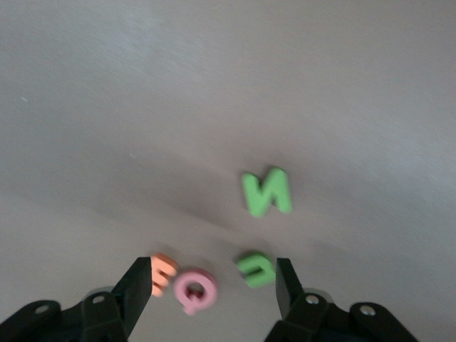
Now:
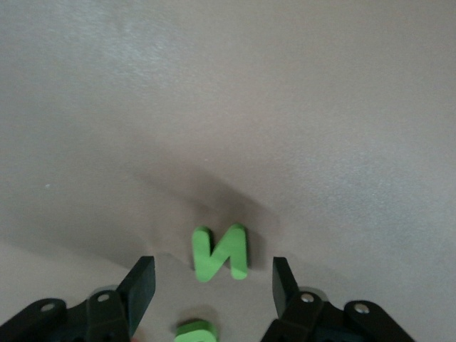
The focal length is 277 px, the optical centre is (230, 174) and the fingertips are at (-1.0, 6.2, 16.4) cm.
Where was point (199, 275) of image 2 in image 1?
[252, 210]
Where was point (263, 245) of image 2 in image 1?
[303, 185]
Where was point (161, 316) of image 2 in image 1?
[223, 249]
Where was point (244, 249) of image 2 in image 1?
[287, 190]
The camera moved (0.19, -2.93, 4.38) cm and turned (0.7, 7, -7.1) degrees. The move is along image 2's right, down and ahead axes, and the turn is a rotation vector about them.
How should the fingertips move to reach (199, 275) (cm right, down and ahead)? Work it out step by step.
In image 1: (252, 210)
Lens distortion: small
Corrected for the turn = (252, 210) rotated by (-0.7, -7, 7.1) degrees = (213, 214)
Shift in y = 214 - 275 = -61 px
Pixels from centre = 214 - 174 = 40 px
Depth = (focal length * move down - pixels from centre * move ahead) / shift = (277 * (-2.93) - 40 * 4.38) / (-61) = (-811.61 - 175.2) / (-61) = -986.81 / (-61) = 16.2 cm
Right of the camera = (x - centre x) * depth / focal length = (199 - 230) * 16.2 / 277 = -1.8 cm
Down from the camera = (y - centre y) * depth / focal length = (275 - 174) * 16.2 / 277 = 5.9 cm
From the fingertips = (right, down, depth) - fingertips = (-1.8, 5.9, 16.2) - (-1.0, 6.2, 16.4) = (-0.8, -0.3, -0.2) cm
Between the fingers? yes
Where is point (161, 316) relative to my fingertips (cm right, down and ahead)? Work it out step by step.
In image 1: (223, 249)
Lens distortion: small
Corrected for the turn = (223, 249) rotated by (-0.7, -7, 7.1) degrees = (179, 250)
Shift in y = 250 - 316 = -66 px
Pixels from centre = 250 - 174 = 76 px
Depth = (focal length * move down - pixels from centre * move ahead) / shift = (277 * (-2.93) - 76 * 4.38) / (-66) = (-811.61 - 332.88) / (-66) = -1144.49 / (-66) = 17.3 cm
Right of the camera = (x - centre x) * depth / focal length = (161 - 230) * 17.3 / 277 = -4.3 cm
Down from the camera = (y - centre y) * depth / focal length = (316 - 174) * 17.3 / 277 = 8.9 cm
From the fingertips = (right, down, depth) - fingertips = (-4.3, 8.9, 17.3) - (-1.0, 6.2, 16.4) = (-3.3, 2.7, 0.9) cm
Between the fingers? no
